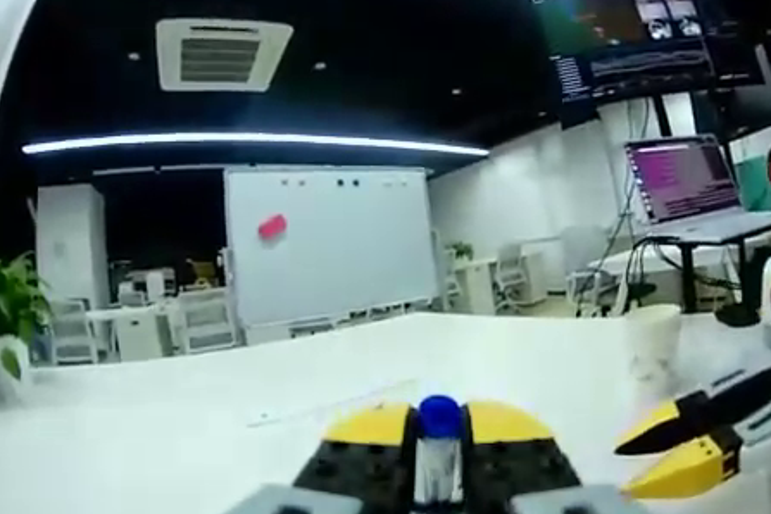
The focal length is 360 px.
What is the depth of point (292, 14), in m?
2.158
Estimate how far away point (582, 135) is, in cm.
488.6
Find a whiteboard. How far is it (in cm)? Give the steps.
Position in the image: (352, 249)
Edges: (322, 170), (338, 314)
Apparent size = sqrt((338 - 322)^2 + (314 - 170)^2) = 145 px
Physical size: about 58.0 cm
Distance = focal length * physical size / apparent size = 360 * 58.0 / 145 = 144.0 cm
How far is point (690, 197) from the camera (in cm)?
74.2
